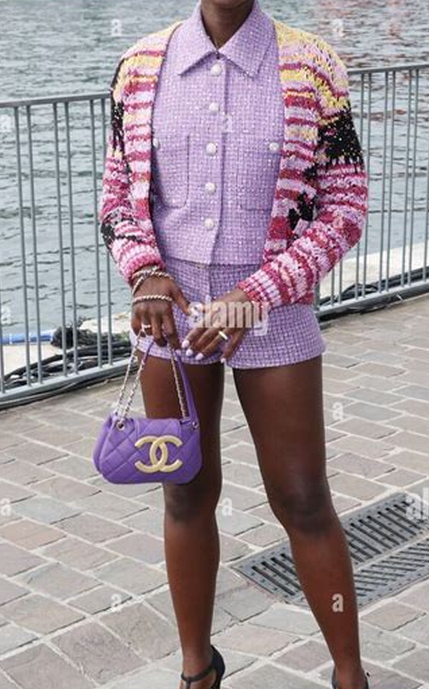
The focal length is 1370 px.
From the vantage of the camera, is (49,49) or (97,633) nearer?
(97,633)

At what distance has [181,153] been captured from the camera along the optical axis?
3085 millimetres

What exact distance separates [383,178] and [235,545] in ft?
14.1

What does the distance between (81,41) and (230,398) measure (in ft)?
174

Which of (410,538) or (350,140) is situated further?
(410,538)

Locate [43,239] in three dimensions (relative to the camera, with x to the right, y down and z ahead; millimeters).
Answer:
(-2306, -1422, 18530)

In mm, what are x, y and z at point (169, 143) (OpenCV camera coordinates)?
(-102, -453, 3091)

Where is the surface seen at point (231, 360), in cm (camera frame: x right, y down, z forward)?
(4, 4, 316)

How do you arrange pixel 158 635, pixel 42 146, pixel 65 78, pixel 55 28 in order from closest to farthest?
pixel 158 635 → pixel 42 146 → pixel 65 78 → pixel 55 28

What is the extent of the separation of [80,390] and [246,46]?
3.58 m

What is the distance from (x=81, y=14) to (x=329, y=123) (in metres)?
76.1

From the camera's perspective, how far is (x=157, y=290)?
3100 millimetres

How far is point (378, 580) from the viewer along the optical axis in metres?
4.43

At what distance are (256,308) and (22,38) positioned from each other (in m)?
58.2

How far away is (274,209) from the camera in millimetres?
3076

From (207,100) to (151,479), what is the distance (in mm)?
872

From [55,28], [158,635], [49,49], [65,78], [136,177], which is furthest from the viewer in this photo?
[55,28]

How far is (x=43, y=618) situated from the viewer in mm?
4162

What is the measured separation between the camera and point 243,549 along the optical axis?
4660 mm

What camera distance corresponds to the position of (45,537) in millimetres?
4749

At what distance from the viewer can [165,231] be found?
10.4 ft

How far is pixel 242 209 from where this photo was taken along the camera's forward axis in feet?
10.1

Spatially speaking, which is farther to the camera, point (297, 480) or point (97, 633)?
point (97, 633)
